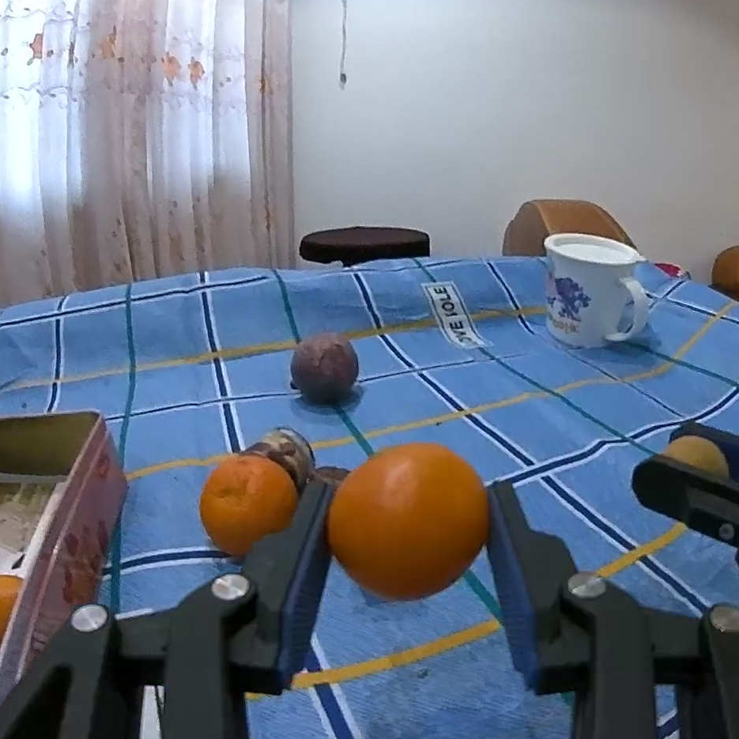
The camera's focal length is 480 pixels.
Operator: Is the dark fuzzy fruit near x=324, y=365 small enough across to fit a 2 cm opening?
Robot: No.
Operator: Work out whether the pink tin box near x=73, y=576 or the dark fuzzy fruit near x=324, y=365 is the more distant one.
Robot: I think the dark fuzzy fruit.
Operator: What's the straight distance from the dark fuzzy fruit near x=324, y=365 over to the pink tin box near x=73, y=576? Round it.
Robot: Somewhere around 21 cm.
